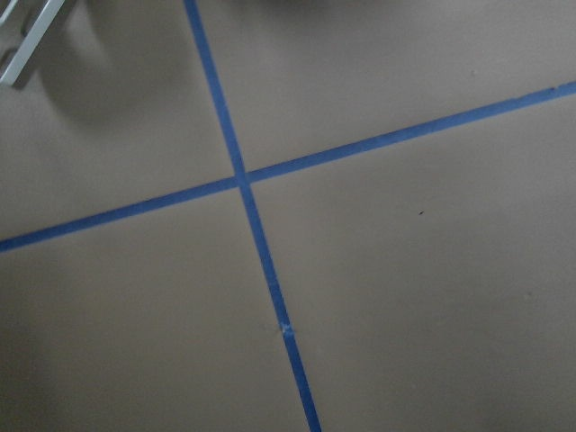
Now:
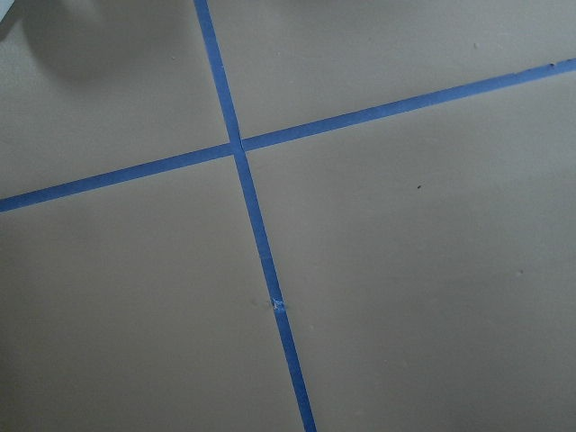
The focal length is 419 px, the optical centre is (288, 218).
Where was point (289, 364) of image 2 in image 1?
[297, 386]
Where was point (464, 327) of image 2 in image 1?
[469, 348]
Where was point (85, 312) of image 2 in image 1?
[106, 338]
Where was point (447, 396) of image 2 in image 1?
[454, 416]
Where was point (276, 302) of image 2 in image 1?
[284, 326]
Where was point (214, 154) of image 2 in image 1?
[221, 187]
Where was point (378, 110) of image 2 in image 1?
[377, 139]
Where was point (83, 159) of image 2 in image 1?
[99, 196]
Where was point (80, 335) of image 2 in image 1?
[101, 359]
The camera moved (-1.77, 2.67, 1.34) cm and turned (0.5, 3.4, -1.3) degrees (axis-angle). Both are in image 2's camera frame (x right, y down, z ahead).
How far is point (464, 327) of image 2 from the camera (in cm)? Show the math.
Match in image 1: (469, 348)
Lens distortion: small
With the camera's turn undone = (469, 348) rotated by (-0.5, -3.4, 1.3) degrees = (438, 353)
Disparity in x = 438 - 464 = -26 px
Pixels from centre = 438 - 288 = 150 px
Depth = (focal length * move right - pixels from centre * move ahead) / disparity = (419 * (-1.77) - 150 * 1.34) / (-26) = (-741.63 - 201) / (-26) = -942.63 / (-26) = 36.3 cm
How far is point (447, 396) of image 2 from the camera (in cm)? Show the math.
Match in image 1: (454, 416)
Lens distortion: small
With the camera's turn undone = (454, 416) rotated by (-0.5, -3.4, 1.3) degrees = (422, 420)
Disparity in x = 422 - 447 = -25 px
Pixels from centre = 422 - 288 = 134 px
Depth = (focal length * move right - pixels from centre * move ahead) / disparity = (419 * (-1.77) - 134 * 1.34) / (-25) = (-741.63 - 179.56) / (-25) = -921.19 / (-25) = 36.8 cm
